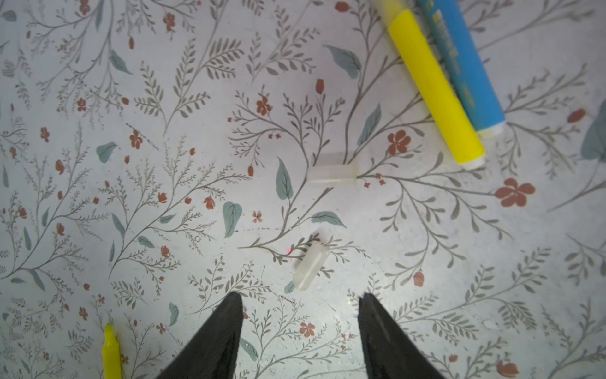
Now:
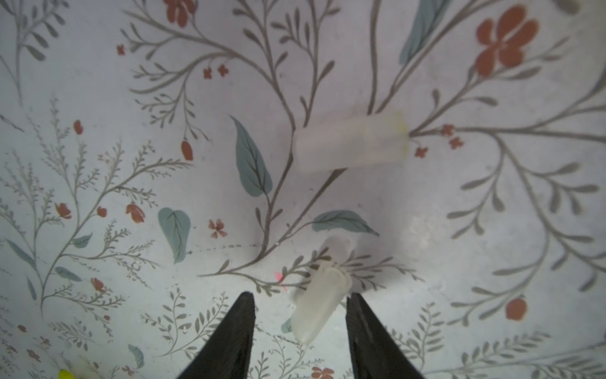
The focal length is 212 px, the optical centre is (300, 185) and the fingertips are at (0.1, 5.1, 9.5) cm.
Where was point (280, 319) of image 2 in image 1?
[284, 282]
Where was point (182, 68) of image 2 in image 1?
[258, 132]
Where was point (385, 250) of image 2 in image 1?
[349, 236]
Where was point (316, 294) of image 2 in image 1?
[308, 263]
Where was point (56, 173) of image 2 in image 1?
[168, 174]
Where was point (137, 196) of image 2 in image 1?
[214, 193]
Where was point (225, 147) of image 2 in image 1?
[271, 171]
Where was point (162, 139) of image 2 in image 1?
[238, 163]
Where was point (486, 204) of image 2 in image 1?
[398, 214]
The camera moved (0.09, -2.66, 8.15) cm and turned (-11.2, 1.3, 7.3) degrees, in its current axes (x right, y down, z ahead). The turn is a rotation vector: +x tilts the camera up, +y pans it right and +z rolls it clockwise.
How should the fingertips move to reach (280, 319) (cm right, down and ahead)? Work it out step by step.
Match in image 1: (284, 282)
Lens distortion: small
With the camera's turn undone = (284, 282) rotated by (11.2, -1.3, -7.3) degrees = (289, 237)
Shift in y = 237 - 319 = -82 px
Pixels from centre = 237 - 185 = 52 px
Depth = (focal length * move down - pixels from centre * move ahead) / shift = (212 * (-2.66) - 52 * 8.15) / (-82) = (-563.92 - 423.8) / (-82) = -987.72 / (-82) = 12.0 cm
Right of the camera ~ -1.1 cm
Down from the camera ~ 7.1 cm
Offset = (right, down, depth) - fingertips = (-1.1, 7.1, 12.0) - (0.1, 5.1, 9.5) = (-1.2, 2.0, 2.5) cm
If I closed now, would that point be between the fingertips? no
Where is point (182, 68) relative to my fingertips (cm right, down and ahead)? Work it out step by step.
Match in image 1: (258, 132)
Lens distortion: small
With the camera's turn undone = (258, 132) rotated by (11.2, -1.3, -7.3) degrees = (240, 92)
Shift in x = 240 - 182 = 58 px
Pixels from centre = 240 - 300 = -60 px
Depth = (focal length * move right - pixels from centre * move ahead) / shift = (212 * 0.09 - (-60) * 8.15) / 58 = (19.08 - (-489)) / 58 = 508.08 / 58 = 8.8 cm
Right of the camera ~ -4.9 cm
Down from the camera ~ -4.5 cm
Offset = (right, down, depth) - fingertips = (-4.9, -4.5, 8.8) - (0.1, 5.1, 9.5) = (-5.0, -9.6, -0.7) cm
If I closed now, would that point be between the fingertips? no
